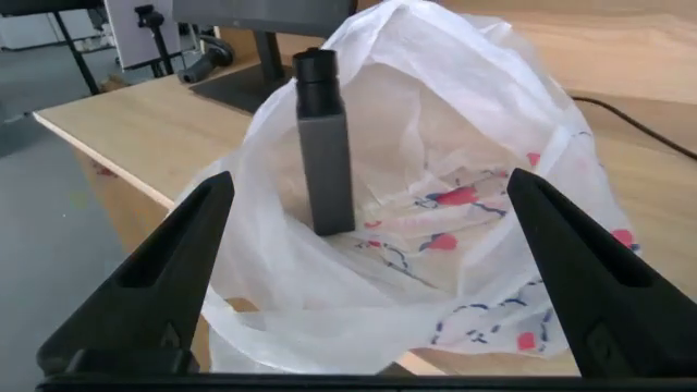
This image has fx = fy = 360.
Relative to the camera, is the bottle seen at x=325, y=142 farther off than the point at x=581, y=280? yes
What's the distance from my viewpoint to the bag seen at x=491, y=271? around 8.3 inches
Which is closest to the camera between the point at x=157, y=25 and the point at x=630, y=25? the point at x=630, y=25
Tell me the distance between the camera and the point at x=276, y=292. around 8.0 inches
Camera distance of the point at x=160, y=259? around 3.4 inches
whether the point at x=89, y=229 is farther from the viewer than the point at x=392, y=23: yes
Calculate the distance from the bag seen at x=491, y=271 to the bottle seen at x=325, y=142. around 5.5 inches
